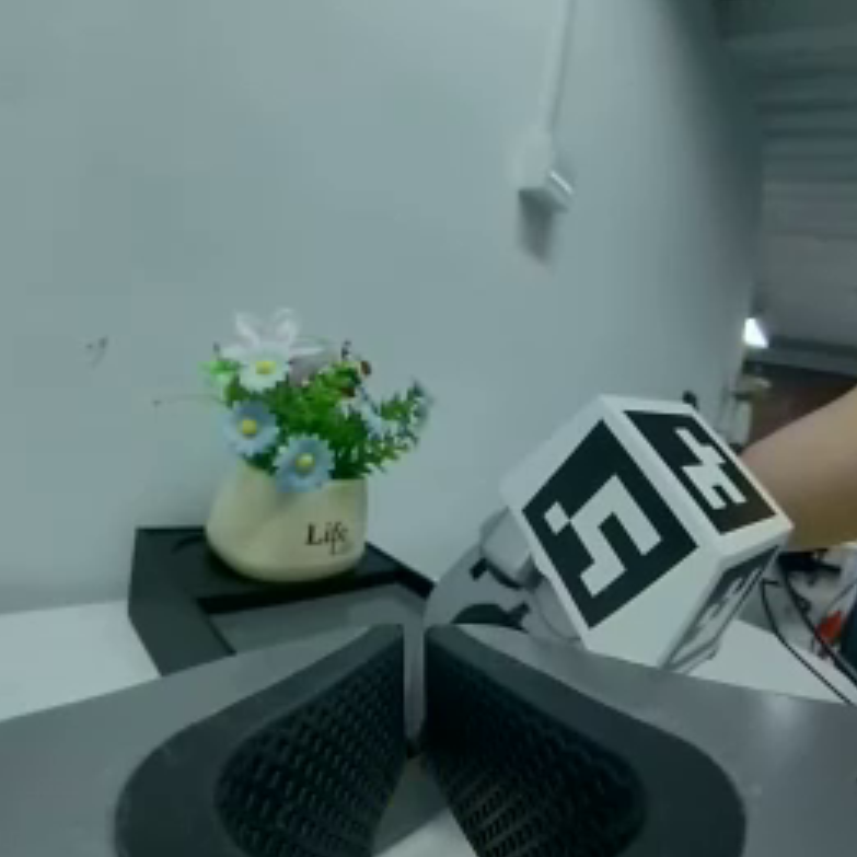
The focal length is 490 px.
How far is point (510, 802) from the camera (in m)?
0.07
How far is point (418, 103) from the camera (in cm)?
53.2
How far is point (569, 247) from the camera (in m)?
0.81
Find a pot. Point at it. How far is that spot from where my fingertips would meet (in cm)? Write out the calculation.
Where the fingertips would meet: pixel (433, 614), depth ≈ 11.0 cm
Pot: pixel (300, 504), depth ≈ 33.6 cm
Ahead = object depth − fingertip depth = 33.6 − 11.0 = 22.6 cm
Right of the fingertips ≈ -7.7 cm
Down from the fingertips ≈ 2.8 cm
Total distance = √(ahead² + right² + down²) = √(22.6² + (-7.7)² + 2.8²) = 24.0 cm
